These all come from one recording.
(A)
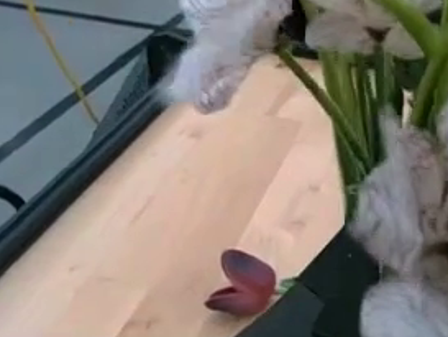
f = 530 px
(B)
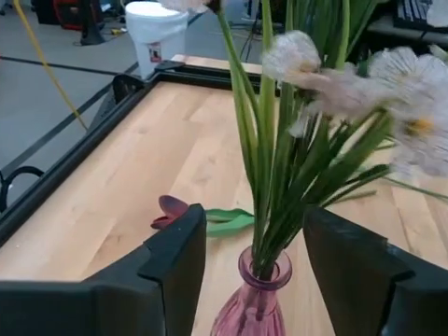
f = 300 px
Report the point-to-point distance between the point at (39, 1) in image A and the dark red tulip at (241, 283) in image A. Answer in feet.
12.1ft.

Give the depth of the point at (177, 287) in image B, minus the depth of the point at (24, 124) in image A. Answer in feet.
-8.0ft.

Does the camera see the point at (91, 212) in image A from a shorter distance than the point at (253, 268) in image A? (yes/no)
No.

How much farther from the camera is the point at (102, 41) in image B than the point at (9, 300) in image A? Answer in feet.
10.8ft.

